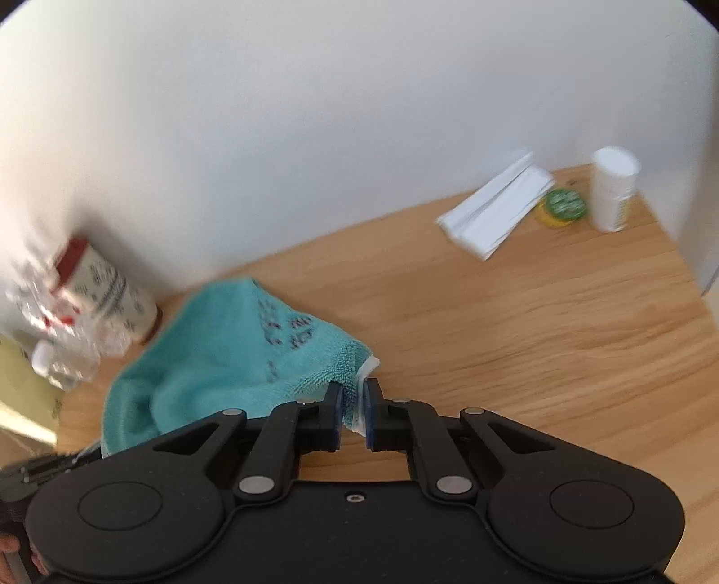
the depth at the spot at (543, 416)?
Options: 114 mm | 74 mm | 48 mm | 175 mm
175 mm
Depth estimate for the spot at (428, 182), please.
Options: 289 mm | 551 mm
289 mm
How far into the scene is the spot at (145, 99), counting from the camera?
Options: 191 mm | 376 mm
191 mm
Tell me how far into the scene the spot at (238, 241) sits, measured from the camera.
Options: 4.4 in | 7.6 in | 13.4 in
13.4 in
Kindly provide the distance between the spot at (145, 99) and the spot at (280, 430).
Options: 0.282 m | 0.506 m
0.282 m
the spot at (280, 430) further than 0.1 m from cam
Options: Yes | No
No
